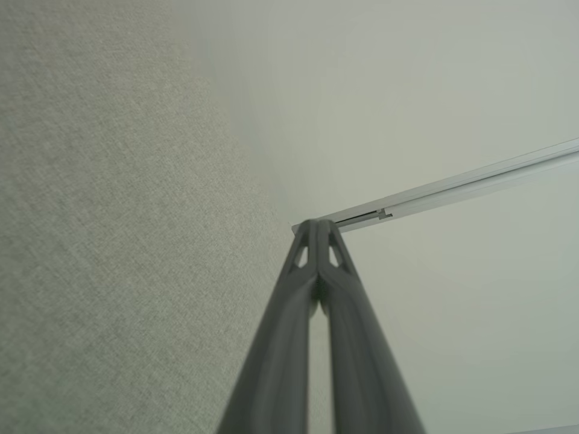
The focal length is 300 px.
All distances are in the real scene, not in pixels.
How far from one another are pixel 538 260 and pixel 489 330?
0.261 m

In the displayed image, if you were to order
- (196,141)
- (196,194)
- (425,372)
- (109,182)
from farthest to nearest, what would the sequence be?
(425,372) → (196,141) → (196,194) → (109,182)

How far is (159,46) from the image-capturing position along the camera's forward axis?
0.299 metres

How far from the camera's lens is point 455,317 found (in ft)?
2.708

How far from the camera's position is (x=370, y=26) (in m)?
0.558

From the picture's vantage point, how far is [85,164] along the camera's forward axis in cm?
19.1

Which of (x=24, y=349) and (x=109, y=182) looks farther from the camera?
(x=109, y=182)

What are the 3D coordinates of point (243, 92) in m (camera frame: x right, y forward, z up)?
(-0.102, 0.673, 0.283)

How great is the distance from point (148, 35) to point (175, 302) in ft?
0.816

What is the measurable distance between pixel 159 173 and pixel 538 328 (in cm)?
96.4

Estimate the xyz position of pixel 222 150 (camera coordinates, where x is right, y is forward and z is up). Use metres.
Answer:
(-0.074, 0.342, 0.076)

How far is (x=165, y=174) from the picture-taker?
0.812ft

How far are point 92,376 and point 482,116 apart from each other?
0.730 meters

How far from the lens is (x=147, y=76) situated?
265mm

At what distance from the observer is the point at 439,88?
1.897ft

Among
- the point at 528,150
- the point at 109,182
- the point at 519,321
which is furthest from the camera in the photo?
the point at 519,321

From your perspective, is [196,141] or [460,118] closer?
[196,141]

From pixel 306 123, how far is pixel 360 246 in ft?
1.178

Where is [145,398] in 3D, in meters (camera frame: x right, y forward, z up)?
(-0.083, 0.181, -0.104)

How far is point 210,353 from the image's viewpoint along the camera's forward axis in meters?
0.232

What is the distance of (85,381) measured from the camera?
0.157 metres

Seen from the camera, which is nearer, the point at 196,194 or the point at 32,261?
the point at 32,261
